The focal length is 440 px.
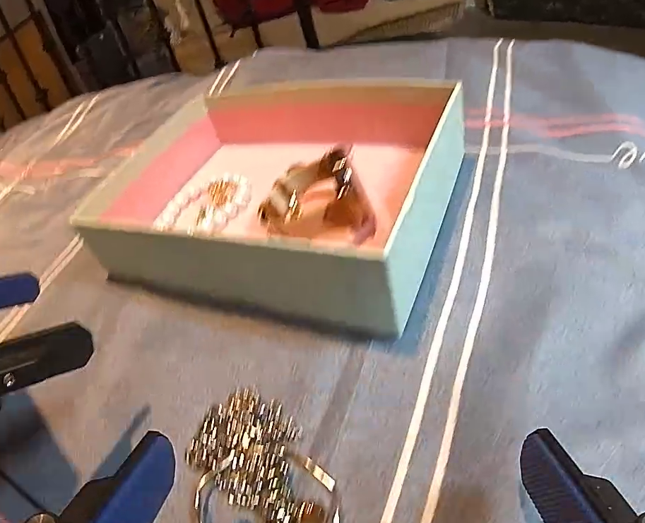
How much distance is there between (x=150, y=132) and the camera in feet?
1.503

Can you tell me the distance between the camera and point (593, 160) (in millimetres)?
229

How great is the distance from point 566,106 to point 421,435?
27.2 cm

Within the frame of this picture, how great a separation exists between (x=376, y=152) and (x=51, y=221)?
1.067ft

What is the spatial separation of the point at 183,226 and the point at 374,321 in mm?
162

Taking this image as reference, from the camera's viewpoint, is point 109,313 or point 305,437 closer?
point 305,437

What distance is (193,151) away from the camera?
0.322m

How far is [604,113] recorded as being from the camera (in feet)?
0.848

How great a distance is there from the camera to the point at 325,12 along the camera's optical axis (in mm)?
1302

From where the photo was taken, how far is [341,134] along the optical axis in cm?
29.5

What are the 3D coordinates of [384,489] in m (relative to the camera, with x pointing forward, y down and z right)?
(0.133, 0.078, 0.021)

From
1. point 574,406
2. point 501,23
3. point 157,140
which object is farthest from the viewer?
point 501,23

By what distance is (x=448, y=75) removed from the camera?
1.161 ft

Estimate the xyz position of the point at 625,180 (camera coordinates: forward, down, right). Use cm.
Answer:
(21.1, -5.4, 17.9)

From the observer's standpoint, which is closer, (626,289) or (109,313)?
(626,289)

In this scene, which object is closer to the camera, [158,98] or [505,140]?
[505,140]

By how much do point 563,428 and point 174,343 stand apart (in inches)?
7.03

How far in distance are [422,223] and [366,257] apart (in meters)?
0.047

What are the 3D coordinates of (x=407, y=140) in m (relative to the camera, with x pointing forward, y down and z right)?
(0.276, -0.081, 0.055)

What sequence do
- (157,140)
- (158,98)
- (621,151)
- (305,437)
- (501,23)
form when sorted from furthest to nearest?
(501,23) > (158,98) > (157,140) > (621,151) > (305,437)

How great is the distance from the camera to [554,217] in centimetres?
20.5

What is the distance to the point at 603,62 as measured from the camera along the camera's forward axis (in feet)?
1.048

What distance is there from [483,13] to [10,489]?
272.2 cm
